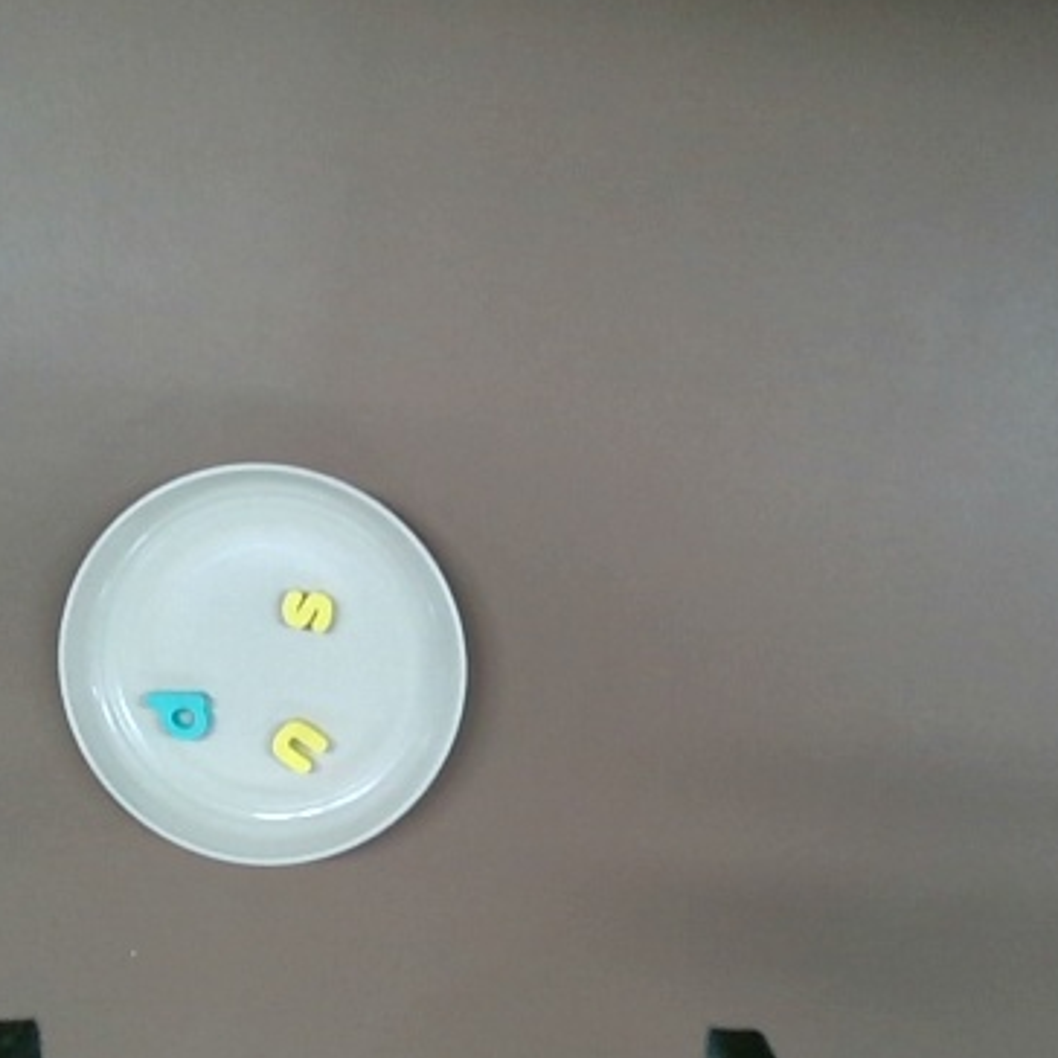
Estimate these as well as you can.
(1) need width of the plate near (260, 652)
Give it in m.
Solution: 0.200 metres
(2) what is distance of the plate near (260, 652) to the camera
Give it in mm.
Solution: 563 millimetres
